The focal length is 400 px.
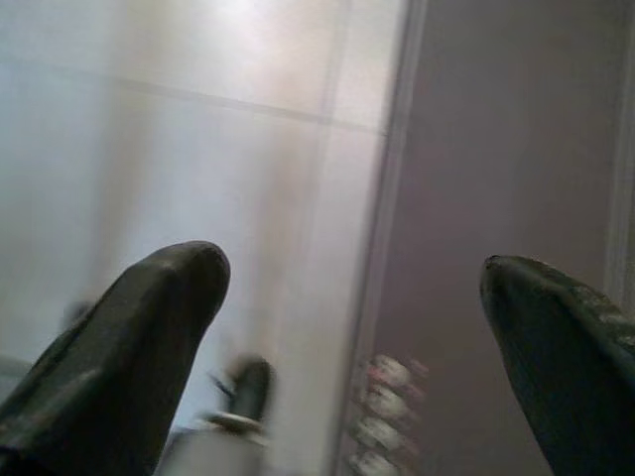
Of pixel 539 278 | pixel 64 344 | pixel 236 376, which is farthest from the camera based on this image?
pixel 236 376

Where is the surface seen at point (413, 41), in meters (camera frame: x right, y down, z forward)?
(0.176, -0.356, 0.746)

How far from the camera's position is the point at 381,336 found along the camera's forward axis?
65.1cm

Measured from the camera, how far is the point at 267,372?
2.060ft

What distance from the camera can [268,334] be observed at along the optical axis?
2.118 feet

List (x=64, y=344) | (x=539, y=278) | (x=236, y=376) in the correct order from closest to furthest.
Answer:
(x=64, y=344), (x=539, y=278), (x=236, y=376)

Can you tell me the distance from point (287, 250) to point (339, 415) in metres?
0.275

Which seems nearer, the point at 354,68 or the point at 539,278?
the point at 539,278

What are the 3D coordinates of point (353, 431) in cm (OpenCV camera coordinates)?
(5.6, 31.2, 62.9)

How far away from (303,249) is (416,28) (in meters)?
0.467

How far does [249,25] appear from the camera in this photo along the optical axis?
0.740 metres

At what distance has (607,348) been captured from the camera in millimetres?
61

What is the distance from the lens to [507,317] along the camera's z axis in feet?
0.297

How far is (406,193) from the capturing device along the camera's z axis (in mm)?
696

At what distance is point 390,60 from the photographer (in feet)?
2.416

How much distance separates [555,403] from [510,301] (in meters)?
0.022

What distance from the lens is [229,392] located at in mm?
616

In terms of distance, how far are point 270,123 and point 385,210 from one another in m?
0.253

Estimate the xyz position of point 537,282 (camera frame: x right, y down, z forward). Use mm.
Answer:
(44, 10, 81)

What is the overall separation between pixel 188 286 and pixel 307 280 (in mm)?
586

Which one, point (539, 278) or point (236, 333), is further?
point (236, 333)

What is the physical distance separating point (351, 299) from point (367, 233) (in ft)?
0.376

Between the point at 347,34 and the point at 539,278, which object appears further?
the point at 347,34
